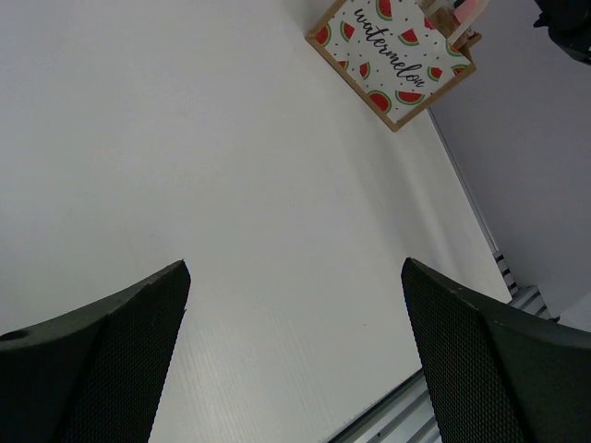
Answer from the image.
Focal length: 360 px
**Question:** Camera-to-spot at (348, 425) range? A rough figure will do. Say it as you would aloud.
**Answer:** fifteen inches

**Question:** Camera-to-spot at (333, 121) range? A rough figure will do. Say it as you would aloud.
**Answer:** twenty-one inches

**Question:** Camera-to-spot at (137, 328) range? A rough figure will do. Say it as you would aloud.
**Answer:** four inches

